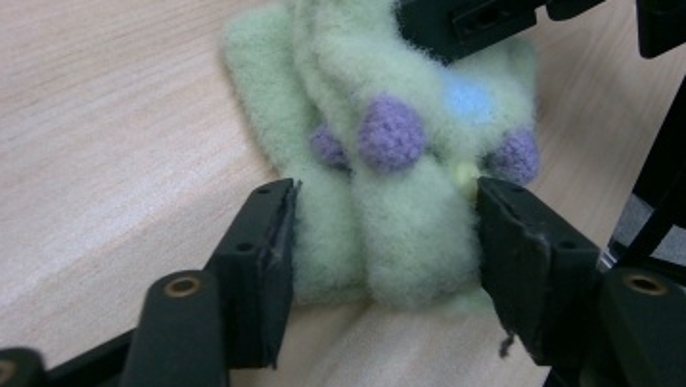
Estimate the distance between the camera and point x=48, y=23. Roughly is fine. Spell it out. Answer: eleven centimetres
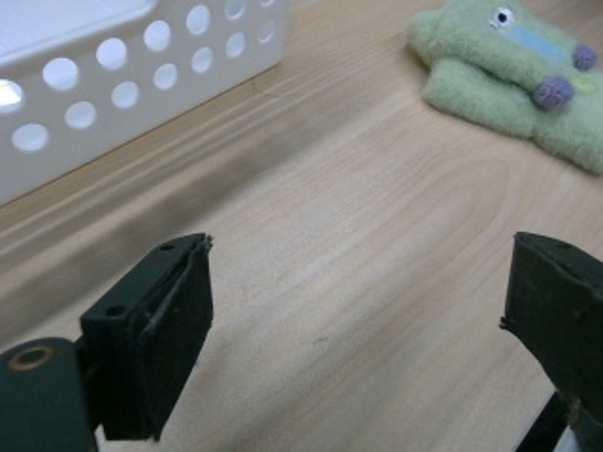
Estimate the distance between the camera and point x=522, y=66. Roughly is fine. Spell it out. Answer: seventeen centimetres
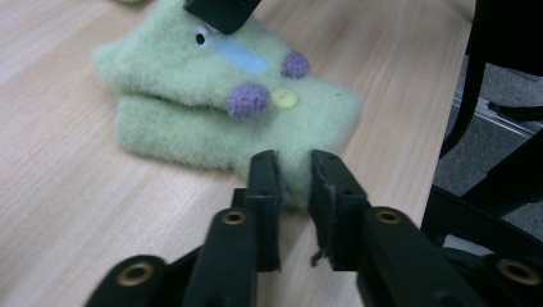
Estimate the distance between the camera and point x=76, y=91. Roughly is fine. Spell it out. Answer: thirteen centimetres
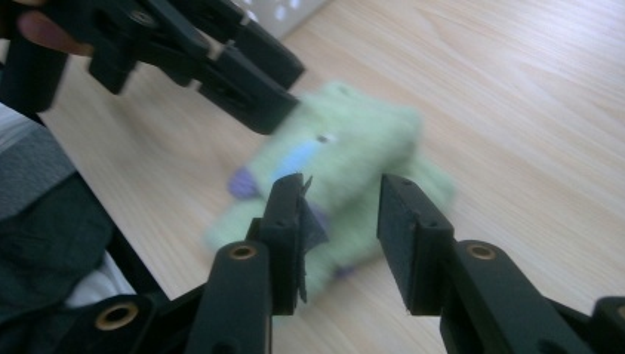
Estimate the distance between the camera and point x=230, y=25. Roughly is fine. Spell it out. Answer: seventeen centimetres
